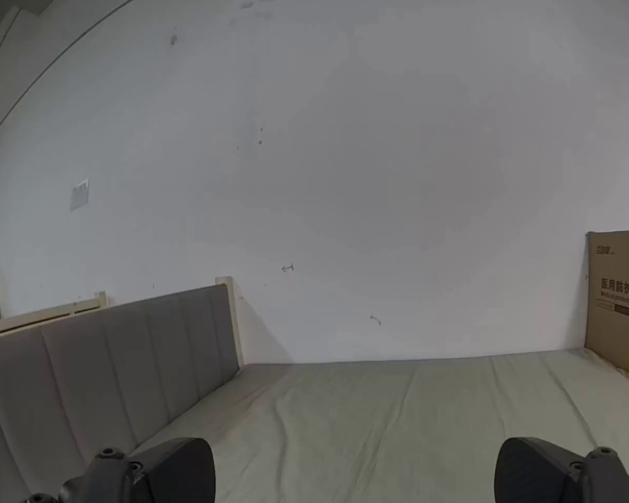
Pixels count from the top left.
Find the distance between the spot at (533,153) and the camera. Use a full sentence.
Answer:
The depth of the spot at (533,153) is 941 mm.
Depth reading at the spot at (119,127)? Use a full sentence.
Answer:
The estimated depth of the spot at (119,127) from the camera is 1437 mm.
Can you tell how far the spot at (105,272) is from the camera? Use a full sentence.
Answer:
The distance between the camera and the spot at (105,272) comes out to 1432 mm.
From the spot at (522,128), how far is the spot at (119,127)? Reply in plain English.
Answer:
Straight-line distance, the spot at (522,128) to the spot at (119,127): 2007 mm.
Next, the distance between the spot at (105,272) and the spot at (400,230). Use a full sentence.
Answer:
Going straight from the spot at (105,272) to the spot at (400,230) covers 1542 mm.
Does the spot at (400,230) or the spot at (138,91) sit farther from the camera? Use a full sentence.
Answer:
Comparing how far the spot at (400,230) and the spot at (138,91) are from the camera, the farther is the spot at (138,91).
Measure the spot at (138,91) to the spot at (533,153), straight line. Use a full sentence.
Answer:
Between the spot at (138,91) and the spot at (533,153), the distance is 2006 mm.
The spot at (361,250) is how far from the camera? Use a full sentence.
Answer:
From the look of it, the spot at (361,250) is 1101 mm from the camera.
